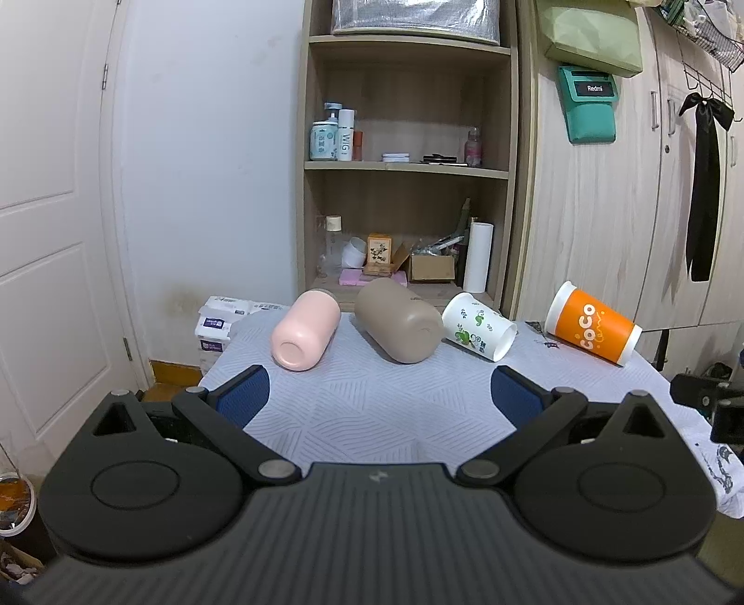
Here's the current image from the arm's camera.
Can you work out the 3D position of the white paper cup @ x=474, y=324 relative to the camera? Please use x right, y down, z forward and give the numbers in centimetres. (11.9, 4.4, 41.4)
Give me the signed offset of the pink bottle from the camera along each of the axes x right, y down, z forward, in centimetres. (-8.1, 5.4, 36.1)
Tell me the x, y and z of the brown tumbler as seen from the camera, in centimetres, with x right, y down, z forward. (3.0, 4.0, 37.9)
